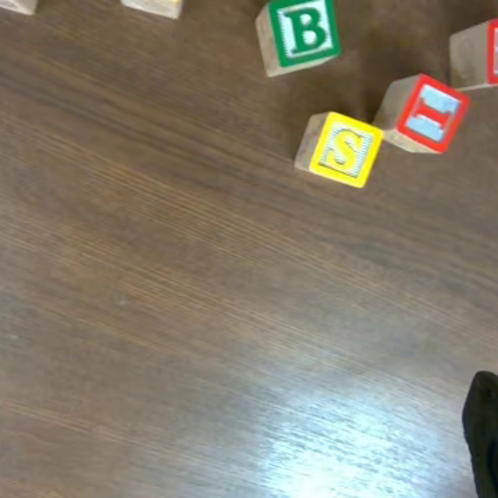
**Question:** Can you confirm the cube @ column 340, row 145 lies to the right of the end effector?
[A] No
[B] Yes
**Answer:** B

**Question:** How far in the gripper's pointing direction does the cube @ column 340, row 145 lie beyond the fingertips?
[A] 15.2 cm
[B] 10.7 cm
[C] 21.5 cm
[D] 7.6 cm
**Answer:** A

